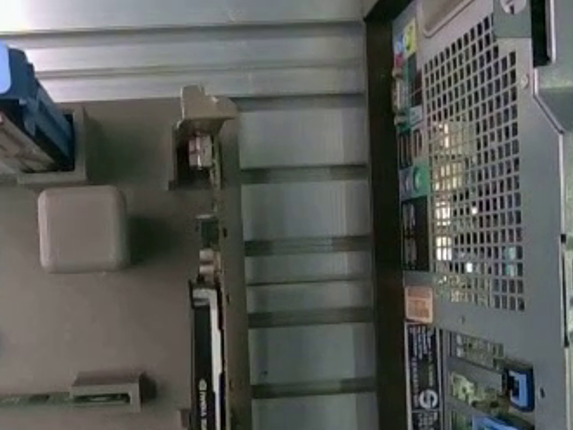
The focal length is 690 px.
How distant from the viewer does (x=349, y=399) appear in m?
0.38

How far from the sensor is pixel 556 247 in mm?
230

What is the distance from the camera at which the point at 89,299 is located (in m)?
0.36

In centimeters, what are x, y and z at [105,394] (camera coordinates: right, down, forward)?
(-9.2, 9.1, 33.3)

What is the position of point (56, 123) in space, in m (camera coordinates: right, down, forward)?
(-0.100, -0.040, 0.292)

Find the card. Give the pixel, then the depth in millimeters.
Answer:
(207, 378), 291 millimeters

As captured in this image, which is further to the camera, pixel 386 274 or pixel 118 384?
pixel 386 274

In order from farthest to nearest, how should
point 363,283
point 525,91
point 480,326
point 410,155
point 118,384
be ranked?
1. point 363,283
2. point 410,155
3. point 118,384
4. point 480,326
5. point 525,91

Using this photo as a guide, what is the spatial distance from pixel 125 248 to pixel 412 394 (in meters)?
0.20

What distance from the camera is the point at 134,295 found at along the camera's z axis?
0.36 m

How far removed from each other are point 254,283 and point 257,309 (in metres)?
0.01

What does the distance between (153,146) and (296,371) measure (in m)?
0.15

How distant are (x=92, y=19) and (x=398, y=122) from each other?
0.569 feet

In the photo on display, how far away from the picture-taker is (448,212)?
31.7 cm

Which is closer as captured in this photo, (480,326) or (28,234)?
(480,326)

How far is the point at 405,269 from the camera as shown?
14.53 inches

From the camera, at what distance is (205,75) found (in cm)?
38.2

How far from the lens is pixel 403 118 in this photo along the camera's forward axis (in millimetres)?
365
